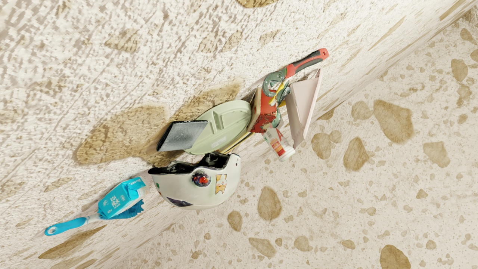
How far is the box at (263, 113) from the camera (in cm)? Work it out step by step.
Edges: (260, 87), (253, 132)
Real size parallel to the image plane ≈ 13.5 cm
Apparent size = √((260 − 253)² + (132 − 87)²) = 46 px
Focal length ≈ 340 px
Distance = focal length × real size ÷ apparent size = 340 × 13.5 ÷ 46 = 99.8 cm
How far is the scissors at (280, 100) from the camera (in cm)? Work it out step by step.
Edges: (288, 79), (273, 127)
Real size parallel to the image plane ≈ 15.5 cm
Apparent size = √((288 − 273)² + (127 − 79)²) = 50 px
Distance = focal length × real size ÷ apparent size = 340 × 15.5 ÷ 50 = 105.4 cm
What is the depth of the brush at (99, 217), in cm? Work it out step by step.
Edges: (45, 234), (142, 206)
Real size parallel to the image plane ≈ 29.8 cm
Apparent size = √((142 − 45)² + (234 − 206)²) = 101 px
Distance = focal length × real size ÷ apparent size = 340 × 29.8 ÷ 101 = 100.3 cm
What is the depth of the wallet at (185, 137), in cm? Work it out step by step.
Edges: (156, 150), (207, 121)
Real size parallel to the image plane ≈ 14.3 cm
Apparent size = √((207 − 156)² + (150 − 121)²) = 59 px
Distance = focal length × real size ÷ apparent size = 340 × 14.3 ÷ 59 = 82.4 cm
